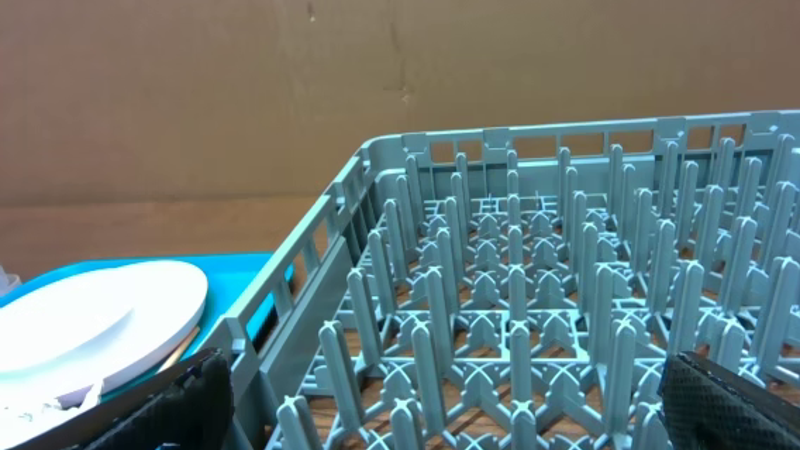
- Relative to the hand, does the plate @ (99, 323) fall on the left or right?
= left
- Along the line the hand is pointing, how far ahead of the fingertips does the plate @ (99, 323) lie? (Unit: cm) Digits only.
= 20.5
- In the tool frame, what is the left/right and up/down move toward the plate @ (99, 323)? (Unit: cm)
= left by 26.8, down by 15.5
